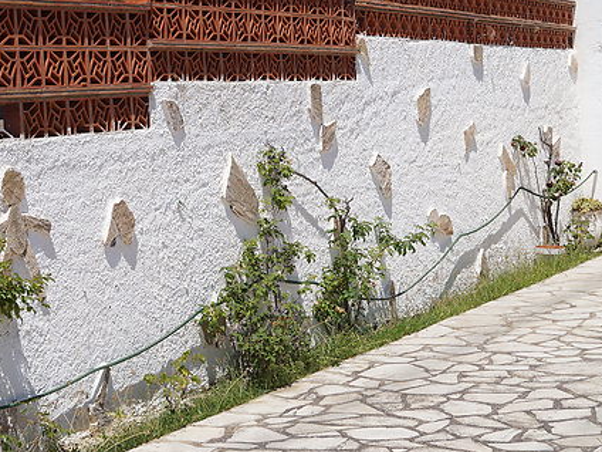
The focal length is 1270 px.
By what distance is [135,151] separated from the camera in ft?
25.9

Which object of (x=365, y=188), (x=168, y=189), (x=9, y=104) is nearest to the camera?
(x=9, y=104)

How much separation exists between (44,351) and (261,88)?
297 cm

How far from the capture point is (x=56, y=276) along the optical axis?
722 cm

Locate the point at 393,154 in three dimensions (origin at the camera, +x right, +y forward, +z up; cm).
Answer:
(81, 1117, 63)

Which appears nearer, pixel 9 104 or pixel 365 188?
pixel 9 104

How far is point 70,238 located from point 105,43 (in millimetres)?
1243

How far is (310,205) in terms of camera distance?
9.83 meters

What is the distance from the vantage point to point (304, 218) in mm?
9737

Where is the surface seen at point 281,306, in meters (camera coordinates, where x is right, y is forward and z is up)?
(-0.14, 9.29, -0.58)

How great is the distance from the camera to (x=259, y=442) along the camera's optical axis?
7288mm

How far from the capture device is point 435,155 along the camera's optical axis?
1197 cm

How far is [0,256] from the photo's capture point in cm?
677

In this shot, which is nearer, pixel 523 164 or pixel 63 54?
pixel 63 54

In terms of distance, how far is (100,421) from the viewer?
753 cm

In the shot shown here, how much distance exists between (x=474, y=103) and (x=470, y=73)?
1.05 ft

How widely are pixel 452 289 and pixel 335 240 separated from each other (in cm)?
252

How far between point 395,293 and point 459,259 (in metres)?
1.63

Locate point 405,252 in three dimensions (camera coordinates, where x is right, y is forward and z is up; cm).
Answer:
(88, 1076, -22)

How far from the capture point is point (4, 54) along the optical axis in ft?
22.7

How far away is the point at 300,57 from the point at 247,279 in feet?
6.35

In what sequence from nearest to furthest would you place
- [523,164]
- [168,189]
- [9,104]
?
[9,104], [168,189], [523,164]

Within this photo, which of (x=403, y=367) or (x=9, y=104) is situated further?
(x=403, y=367)
